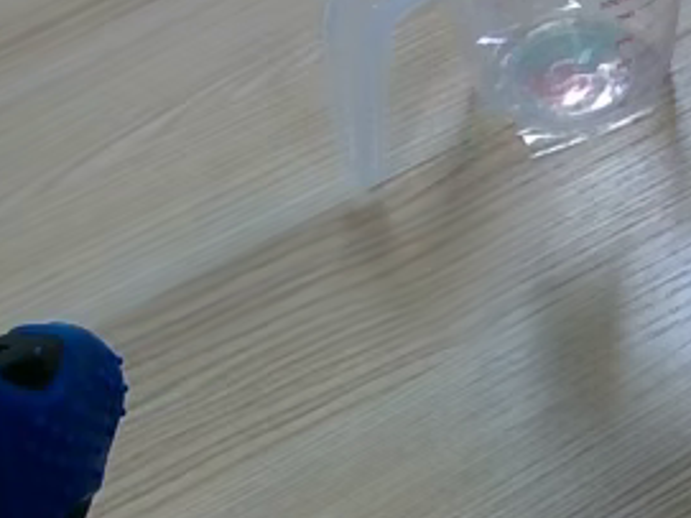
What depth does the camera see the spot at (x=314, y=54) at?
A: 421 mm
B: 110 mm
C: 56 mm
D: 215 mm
A
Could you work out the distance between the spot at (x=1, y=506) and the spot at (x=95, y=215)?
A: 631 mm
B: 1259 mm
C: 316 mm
C
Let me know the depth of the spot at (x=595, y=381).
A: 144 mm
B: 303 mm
B
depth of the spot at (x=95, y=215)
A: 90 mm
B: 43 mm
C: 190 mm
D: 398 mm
D
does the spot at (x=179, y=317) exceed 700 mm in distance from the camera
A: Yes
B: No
B
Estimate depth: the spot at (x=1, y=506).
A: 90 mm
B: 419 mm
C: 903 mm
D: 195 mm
A
